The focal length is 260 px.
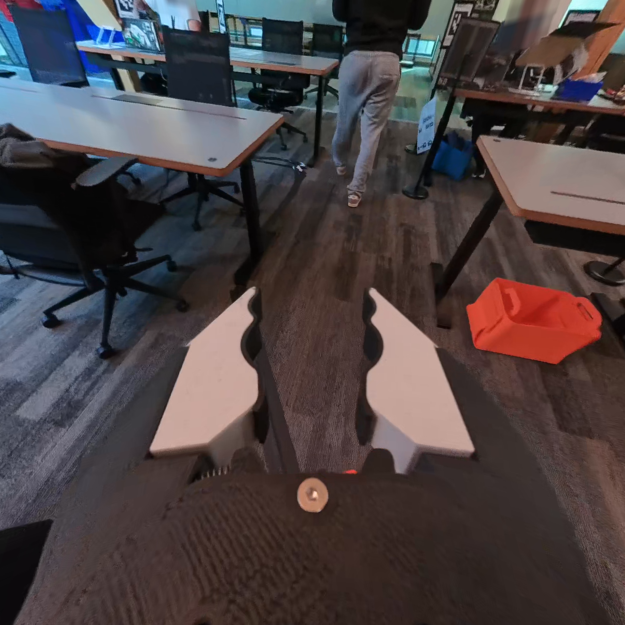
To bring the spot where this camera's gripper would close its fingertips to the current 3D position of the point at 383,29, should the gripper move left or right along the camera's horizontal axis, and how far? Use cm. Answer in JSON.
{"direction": "right", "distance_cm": 44.7}

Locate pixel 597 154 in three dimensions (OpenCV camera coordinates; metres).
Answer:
(1.355, -0.754, 1.248)

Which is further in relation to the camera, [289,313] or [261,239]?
[261,239]

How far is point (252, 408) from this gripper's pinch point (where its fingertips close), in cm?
9.3

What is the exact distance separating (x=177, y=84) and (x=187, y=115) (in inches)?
29.19

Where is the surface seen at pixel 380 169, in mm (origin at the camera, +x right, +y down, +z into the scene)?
(739, -1565, 2869)

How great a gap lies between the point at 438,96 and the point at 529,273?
191.7cm

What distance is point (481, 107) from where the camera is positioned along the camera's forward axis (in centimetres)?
209.1

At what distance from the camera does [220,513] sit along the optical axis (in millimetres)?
47

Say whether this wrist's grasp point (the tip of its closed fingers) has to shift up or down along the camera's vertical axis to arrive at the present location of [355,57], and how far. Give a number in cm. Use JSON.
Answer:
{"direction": "up", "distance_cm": 169.8}

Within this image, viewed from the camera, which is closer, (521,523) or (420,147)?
(521,523)

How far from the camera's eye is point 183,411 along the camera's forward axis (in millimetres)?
69

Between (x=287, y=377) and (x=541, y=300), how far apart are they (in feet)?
4.667

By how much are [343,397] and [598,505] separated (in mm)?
1018

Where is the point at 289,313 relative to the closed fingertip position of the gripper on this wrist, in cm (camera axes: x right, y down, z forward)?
(-12.9, 2.3, 134.6)

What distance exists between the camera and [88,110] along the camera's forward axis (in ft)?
4.229

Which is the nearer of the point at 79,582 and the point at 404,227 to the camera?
the point at 79,582

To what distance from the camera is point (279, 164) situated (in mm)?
2786

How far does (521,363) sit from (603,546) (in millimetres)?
724

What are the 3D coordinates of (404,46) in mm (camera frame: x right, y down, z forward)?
(1514, -4392, 4333)

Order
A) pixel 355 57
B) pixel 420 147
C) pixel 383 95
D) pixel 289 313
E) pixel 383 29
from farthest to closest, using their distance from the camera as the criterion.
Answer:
pixel 420 147 → pixel 383 95 → pixel 355 57 → pixel 383 29 → pixel 289 313

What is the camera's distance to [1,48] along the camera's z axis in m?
4.755

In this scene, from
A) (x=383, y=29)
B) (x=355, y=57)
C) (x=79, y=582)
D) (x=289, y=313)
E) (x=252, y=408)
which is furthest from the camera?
(x=355, y=57)

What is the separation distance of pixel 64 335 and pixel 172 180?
1706 mm

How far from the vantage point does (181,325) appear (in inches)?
55.18

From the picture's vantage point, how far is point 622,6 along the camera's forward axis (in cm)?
209.2

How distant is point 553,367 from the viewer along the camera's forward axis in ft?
4.506
